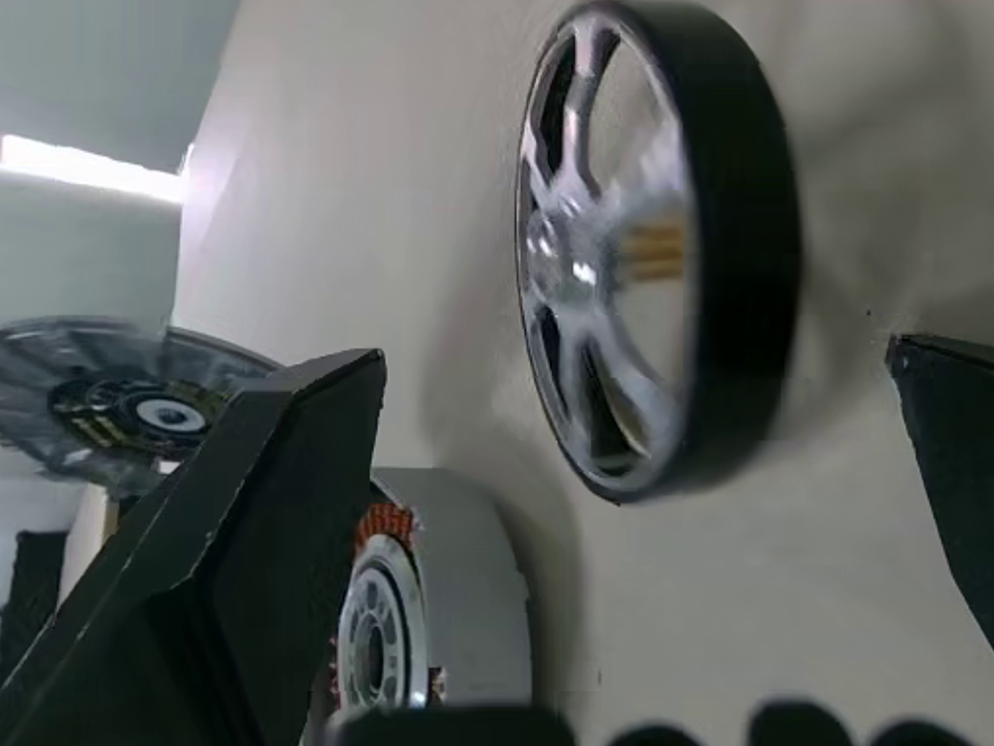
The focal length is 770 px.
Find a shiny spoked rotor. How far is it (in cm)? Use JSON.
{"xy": [695, 210], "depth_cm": 8.3}
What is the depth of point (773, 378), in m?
0.10
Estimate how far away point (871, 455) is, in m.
0.11
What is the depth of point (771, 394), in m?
0.10
